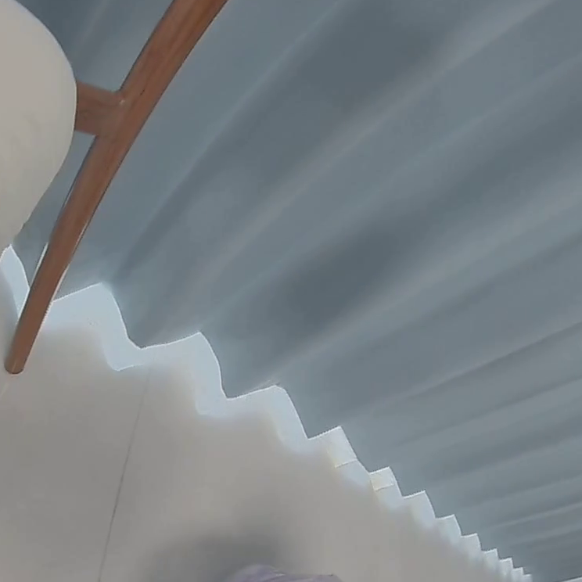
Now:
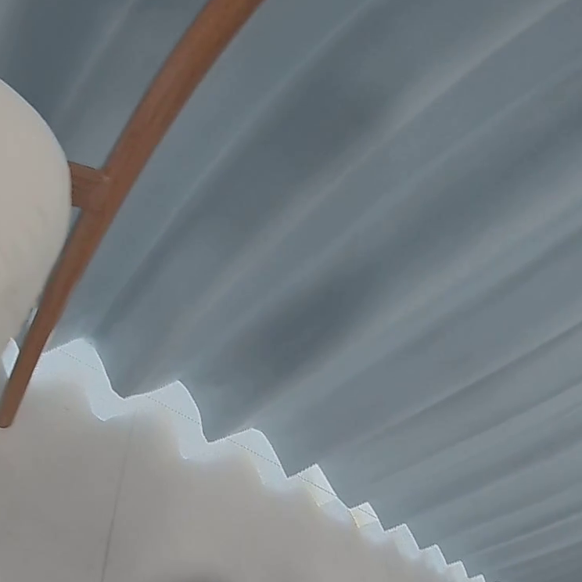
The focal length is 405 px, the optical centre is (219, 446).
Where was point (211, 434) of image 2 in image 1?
[230, 390]
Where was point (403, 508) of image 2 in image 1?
[423, 475]
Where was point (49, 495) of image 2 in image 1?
[58, 445]
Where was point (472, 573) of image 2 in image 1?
[485, 546]
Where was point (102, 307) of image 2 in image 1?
[121, 250]
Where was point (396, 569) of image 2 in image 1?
[411, 537]
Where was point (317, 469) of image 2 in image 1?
[338, 431]
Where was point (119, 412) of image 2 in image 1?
[134, 363]
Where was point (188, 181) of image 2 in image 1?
[216, 115]
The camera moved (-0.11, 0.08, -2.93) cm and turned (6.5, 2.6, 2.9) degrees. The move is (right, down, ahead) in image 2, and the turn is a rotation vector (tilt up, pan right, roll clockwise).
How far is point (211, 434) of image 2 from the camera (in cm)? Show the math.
In image 1: (230, 390)
Lens distortion: small
Corrected for the turn = (230, 390) rotated by (-6.5, -2.6, -2.9) degrees = (210, 436)
Shift in y = 436 - 434 = 2 px, too small to triangulate
Depth ≈ 76.1 cm
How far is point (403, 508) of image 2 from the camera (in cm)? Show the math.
In image 1: (423, 475)
Lens distortion: too large to triangulate
Depth ≈ 101.9 cm
